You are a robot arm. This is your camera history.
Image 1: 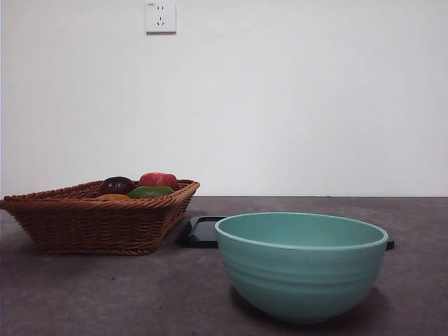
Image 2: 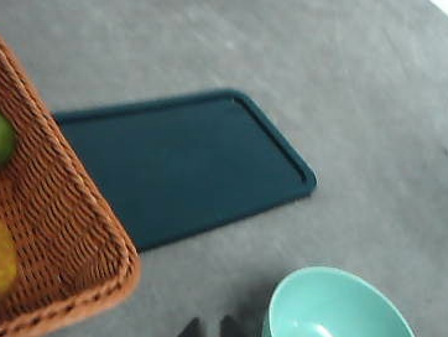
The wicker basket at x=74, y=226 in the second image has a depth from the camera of 15 inches.
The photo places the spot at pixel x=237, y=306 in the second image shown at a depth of 18 inches.
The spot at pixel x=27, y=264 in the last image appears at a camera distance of 16 inches.
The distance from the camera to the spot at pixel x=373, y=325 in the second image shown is 17 inches.
